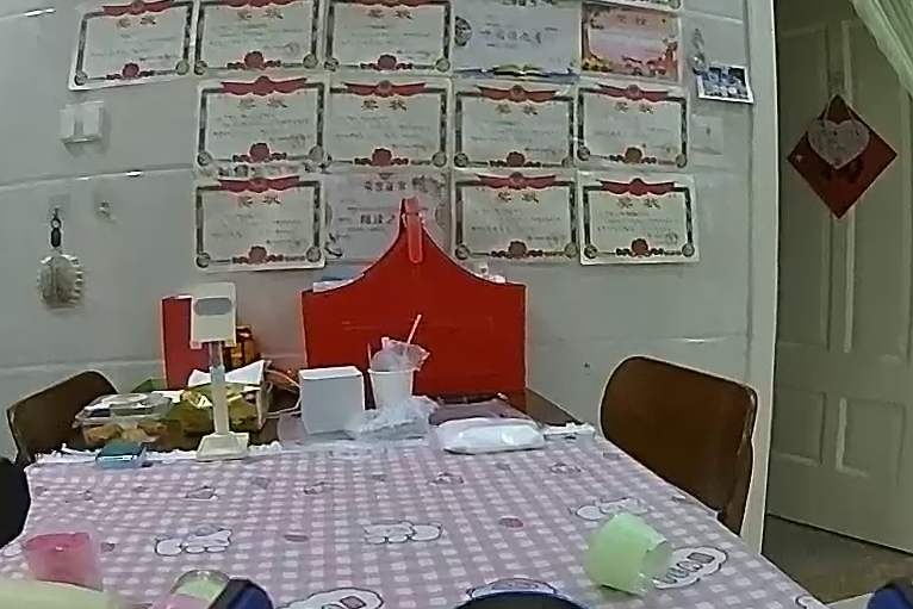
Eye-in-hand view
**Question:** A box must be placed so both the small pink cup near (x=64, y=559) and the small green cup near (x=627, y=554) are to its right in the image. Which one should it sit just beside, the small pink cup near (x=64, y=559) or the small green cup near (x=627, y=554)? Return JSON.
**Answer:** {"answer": "the small pink cup"}

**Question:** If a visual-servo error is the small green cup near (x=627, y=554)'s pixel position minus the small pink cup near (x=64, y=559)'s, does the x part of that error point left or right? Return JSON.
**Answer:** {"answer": "right"}

